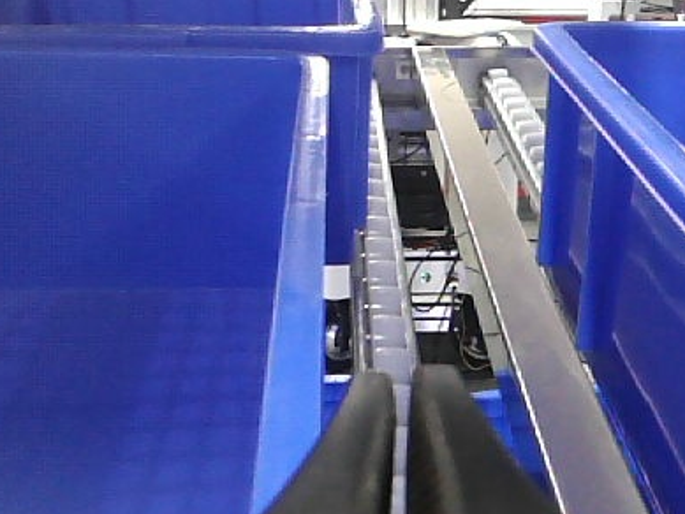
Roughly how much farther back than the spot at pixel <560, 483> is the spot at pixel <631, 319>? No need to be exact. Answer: 7 centimetres
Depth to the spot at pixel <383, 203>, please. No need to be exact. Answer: 73 centimetres
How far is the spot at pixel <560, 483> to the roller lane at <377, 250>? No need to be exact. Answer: 30 centimetres
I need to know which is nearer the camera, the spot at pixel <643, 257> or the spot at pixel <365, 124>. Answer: the spot at pixel <643, 257>
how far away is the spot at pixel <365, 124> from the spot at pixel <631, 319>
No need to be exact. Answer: 23 centimetres
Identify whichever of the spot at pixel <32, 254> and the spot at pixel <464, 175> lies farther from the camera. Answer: the spot at pixel <464, 175>
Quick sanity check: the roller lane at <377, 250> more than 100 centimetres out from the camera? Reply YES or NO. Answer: NO
